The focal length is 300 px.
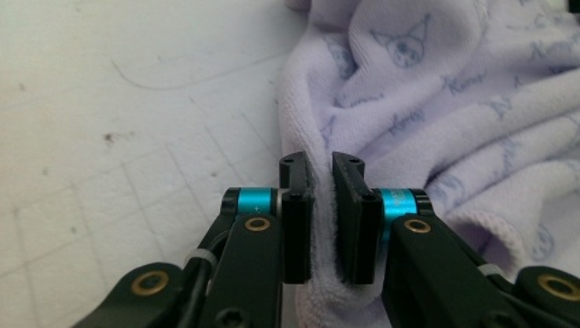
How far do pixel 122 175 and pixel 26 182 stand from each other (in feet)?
0.12

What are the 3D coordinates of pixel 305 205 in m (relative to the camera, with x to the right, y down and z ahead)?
(0.004, 0.011, 0.076)

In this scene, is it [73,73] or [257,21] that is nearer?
[73,73]

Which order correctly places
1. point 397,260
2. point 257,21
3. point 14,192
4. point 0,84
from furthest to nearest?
point 257,21 > point 0,84 > point 14,192 > point 397,260

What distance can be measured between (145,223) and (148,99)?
6.8 cm

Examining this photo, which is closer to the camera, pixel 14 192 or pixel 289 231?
pixel 289 231

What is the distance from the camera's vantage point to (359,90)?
0.15 m

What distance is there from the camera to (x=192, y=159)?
0.13 m

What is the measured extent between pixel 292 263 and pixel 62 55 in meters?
0.17

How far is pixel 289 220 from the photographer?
0.08m

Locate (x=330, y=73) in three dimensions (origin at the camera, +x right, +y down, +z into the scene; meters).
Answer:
(0.021, -0.047, 0.153)

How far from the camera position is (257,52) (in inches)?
7.05

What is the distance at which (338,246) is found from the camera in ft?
0.30

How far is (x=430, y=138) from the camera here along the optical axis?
0.411ft

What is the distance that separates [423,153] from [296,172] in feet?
0.20

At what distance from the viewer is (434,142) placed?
0.12 m

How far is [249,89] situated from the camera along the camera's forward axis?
0.16 metres
